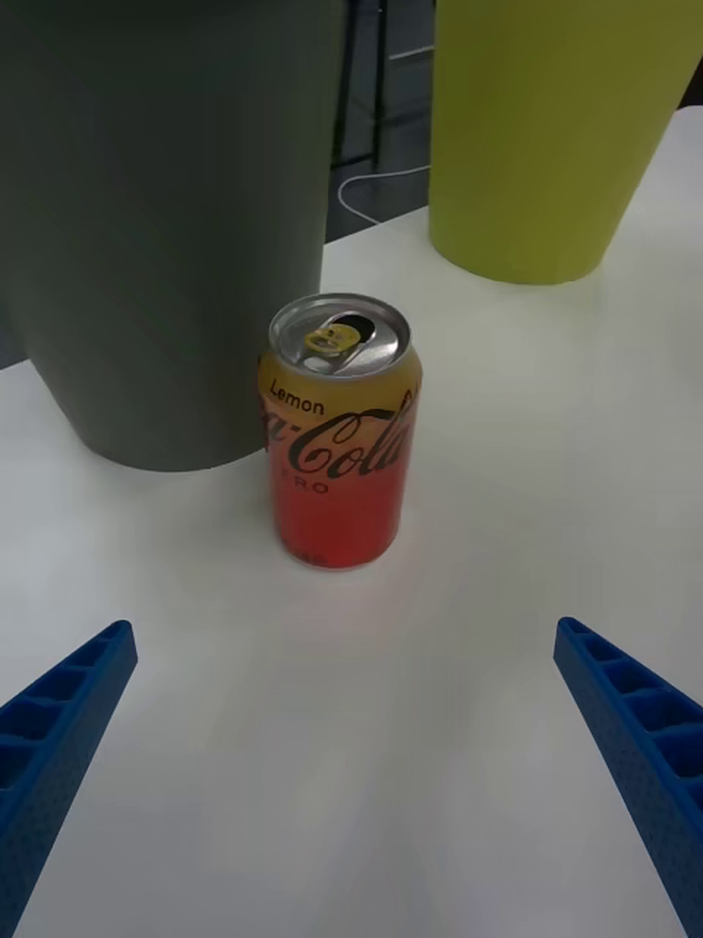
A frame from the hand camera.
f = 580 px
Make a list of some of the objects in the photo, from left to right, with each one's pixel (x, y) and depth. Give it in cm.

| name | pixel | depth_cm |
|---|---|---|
| dark gray bin | [164, 166] | 20.0 |
| red soda can | [340, 375] | 20.1 |
| yellow-green bin | [549, 116] | 37.1 |

